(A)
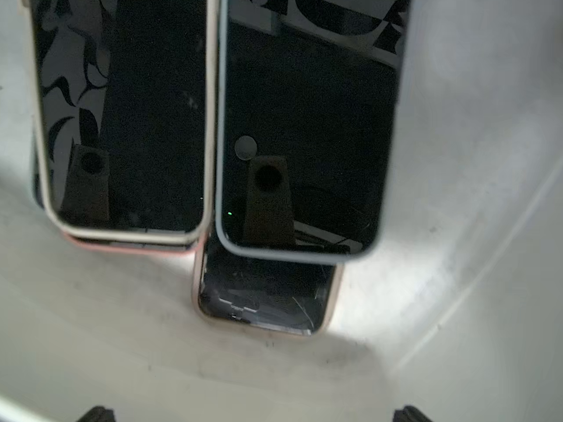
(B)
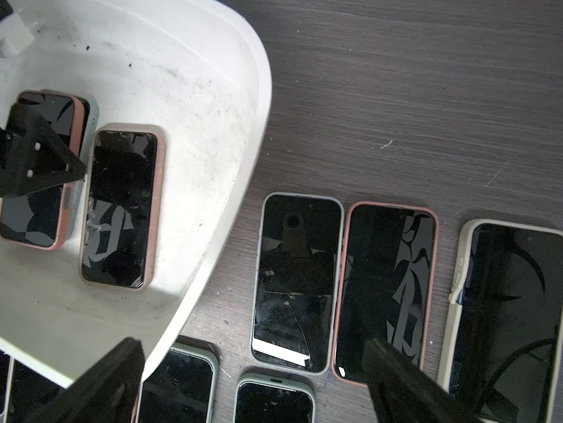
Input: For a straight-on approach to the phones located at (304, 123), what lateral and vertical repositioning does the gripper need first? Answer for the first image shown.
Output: Right by 1.6 centimetres, up by 7.7 centimetres.
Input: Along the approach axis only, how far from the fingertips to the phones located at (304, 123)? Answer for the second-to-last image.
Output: Roughly 7.2 centimetres.
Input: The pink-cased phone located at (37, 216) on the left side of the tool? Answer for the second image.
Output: Yes.
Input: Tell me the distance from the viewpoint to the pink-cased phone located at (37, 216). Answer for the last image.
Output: Roughly 24.2 centimetres.
